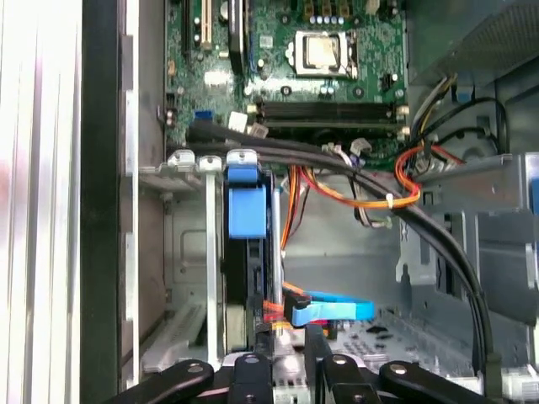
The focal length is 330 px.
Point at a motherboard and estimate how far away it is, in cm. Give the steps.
Location: (290, 69)
Edge pixels: (165, 74), (405, 74)
Size in the image = 405 - 165 = 240 px
Physical size ≈ 24.6 cm
Distance = focal length * physical size / size in the image = 330 * 24.6 / 240 = 33.8 cm
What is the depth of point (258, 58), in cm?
33.4
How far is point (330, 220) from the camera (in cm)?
34.9
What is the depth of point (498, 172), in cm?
21.8
